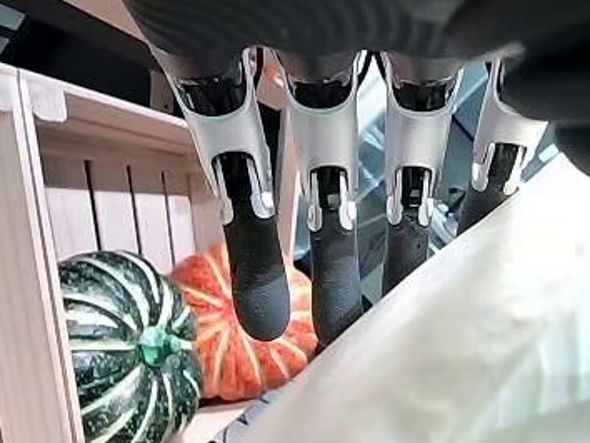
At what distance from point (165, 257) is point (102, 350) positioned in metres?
0.291

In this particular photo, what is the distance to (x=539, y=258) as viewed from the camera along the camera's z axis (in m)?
0.105

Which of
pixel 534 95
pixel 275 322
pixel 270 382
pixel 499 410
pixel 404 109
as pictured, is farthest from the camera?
pixel 270 382

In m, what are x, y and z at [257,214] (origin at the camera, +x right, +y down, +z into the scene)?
(-0.009, -0.001, 0.136)

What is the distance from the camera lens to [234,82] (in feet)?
0.363

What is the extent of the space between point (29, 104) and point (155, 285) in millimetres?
216

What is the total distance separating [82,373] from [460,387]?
1.591 feet

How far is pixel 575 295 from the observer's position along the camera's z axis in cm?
9.8

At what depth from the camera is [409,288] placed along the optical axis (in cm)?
11.4

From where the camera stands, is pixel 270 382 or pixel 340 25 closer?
pixel 340 25

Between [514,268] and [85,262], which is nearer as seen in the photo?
[514,268]

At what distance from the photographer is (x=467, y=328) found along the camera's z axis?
9.8 centimetres

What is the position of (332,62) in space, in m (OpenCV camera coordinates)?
(0.008, -0.030, 0.109)

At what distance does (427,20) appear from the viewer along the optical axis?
0.074 m

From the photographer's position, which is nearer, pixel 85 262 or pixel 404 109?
pixel 404 109

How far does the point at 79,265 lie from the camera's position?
0.563 m

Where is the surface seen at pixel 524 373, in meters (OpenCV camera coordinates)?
(0.044, 0.029, 0.092)

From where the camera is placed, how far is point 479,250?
4.42 inches

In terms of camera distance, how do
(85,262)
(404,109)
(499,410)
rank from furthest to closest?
(85,262) → (404,109) → (499,410)

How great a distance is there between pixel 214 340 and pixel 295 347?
12.4 centimetres

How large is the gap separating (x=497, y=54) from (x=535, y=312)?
5.2 cm

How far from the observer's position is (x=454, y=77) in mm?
119

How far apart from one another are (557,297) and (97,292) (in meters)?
0.522
